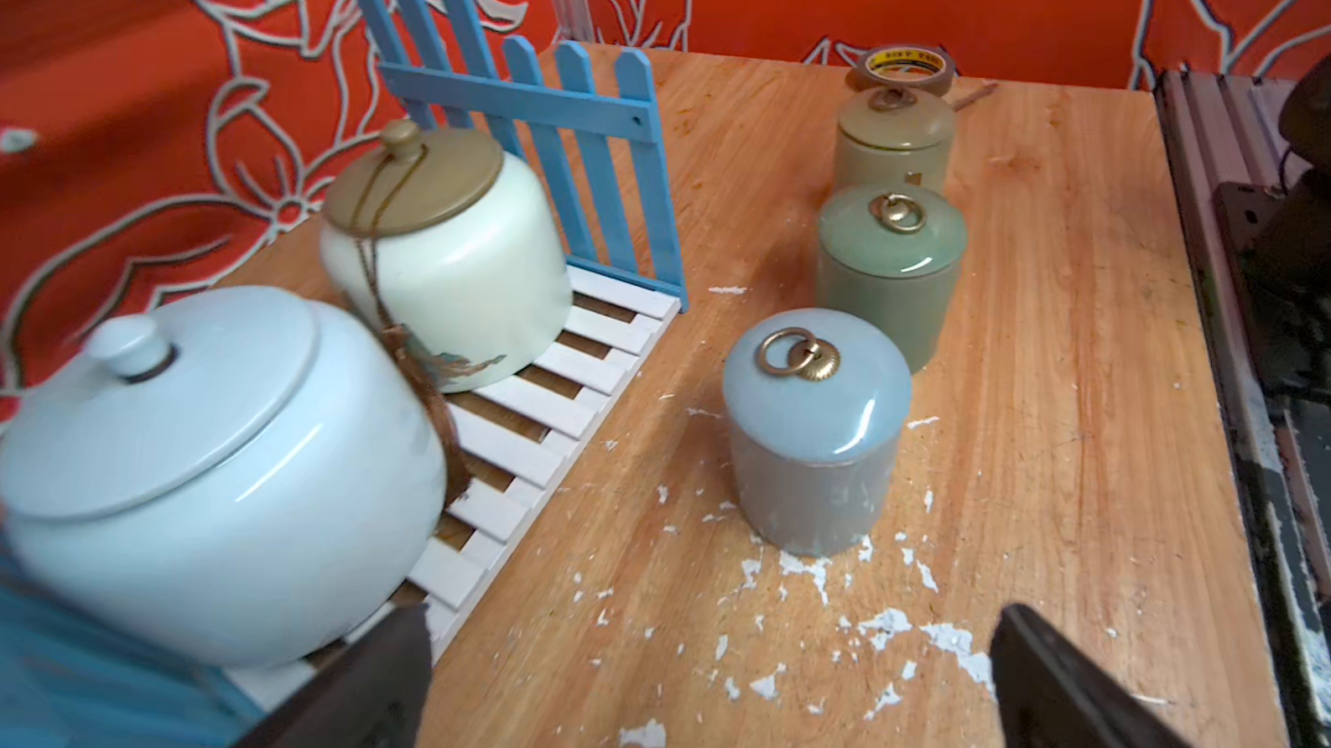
Assuming the tape roll and the large cream canister seen at (x=439, y=237) were identical in real size, which would cover fewer pixels, the large cream canister seen at (x=439, y=237) or the tape roll?

the tape roll

In the picture, is moving to the tape roll from the centre a move away from or towards the left edge?

away from

If this image were projected onto a see-through screen, is the tape roll on the right or left for viewers on the projector's side?

right

In 'the tape roll is ___ the camera than the large cream canister seen at (x=439, y=237)', which phrase, closer to or farther from, would make the sentence right?

farther from

If pixels are streamed from the bottom row upward, does the blue-grey canister seen at (x=814, y=377) arrive after the large cream canister seen at (x=439, y=237)?

no

When shrinking the frame from the left edge only, which survives the crop longest, the large cream canister seen at (x=439, y=237) or the blue-grey canister seen at (x=814, y=377)?

the blue-grey canister

